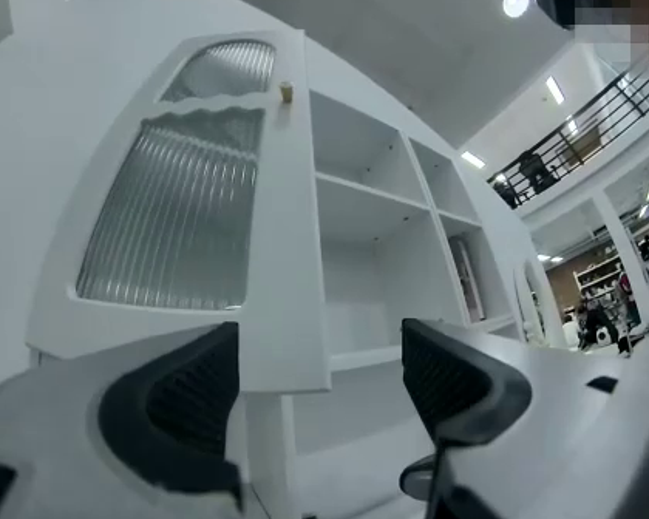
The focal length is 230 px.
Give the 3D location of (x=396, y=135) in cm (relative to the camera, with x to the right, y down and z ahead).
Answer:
(24.5, -40.8, 68.4)

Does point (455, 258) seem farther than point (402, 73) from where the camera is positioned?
No

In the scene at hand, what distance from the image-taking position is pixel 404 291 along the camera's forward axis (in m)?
0.64

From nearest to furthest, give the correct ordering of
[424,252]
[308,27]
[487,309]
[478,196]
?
1. [424,252]
2. [487,309]
3. [478,196]
4. [308,27]

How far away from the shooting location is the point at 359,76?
135.8 centimetres

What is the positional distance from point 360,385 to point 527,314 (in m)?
1.27

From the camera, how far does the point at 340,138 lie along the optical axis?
685mm

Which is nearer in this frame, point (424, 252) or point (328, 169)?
point (424, 252)

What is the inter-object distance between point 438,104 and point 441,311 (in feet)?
18.26

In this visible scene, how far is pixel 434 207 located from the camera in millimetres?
583

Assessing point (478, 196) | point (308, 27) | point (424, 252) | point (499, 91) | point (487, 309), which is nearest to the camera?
point (424, 252)

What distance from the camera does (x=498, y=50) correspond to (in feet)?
8.88

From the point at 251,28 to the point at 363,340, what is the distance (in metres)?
1.76

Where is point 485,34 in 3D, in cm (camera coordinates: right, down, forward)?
(309.6, -396.2, 251.8)

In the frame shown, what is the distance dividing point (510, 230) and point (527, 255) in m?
0.29

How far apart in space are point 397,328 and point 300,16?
5138 mm

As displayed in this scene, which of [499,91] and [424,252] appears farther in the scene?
[499,91]

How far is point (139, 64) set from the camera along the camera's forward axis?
526 mm

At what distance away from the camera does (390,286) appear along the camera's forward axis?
0.69 meters

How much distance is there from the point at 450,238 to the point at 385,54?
480.9 cm

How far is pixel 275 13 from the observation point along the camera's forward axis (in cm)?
274.9

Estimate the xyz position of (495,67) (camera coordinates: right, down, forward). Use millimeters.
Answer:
(3551, -3681, 3047)

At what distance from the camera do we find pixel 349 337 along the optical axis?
61.2 cm
